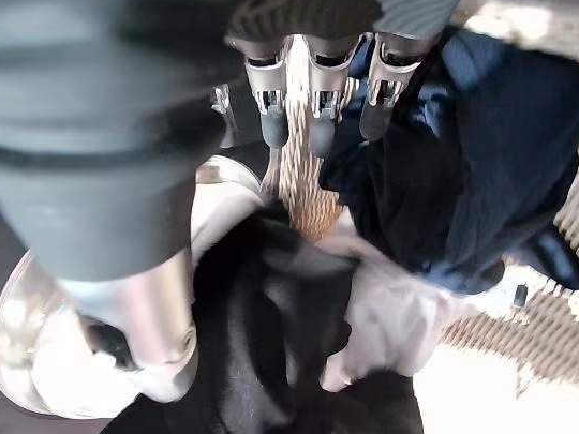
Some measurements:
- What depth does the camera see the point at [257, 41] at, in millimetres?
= 92
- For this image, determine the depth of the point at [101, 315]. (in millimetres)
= 72
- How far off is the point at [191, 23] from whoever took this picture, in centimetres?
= 4.8
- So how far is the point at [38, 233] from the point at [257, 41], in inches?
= 2.8
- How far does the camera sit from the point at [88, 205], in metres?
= 0.053
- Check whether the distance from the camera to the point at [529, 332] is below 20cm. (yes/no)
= No
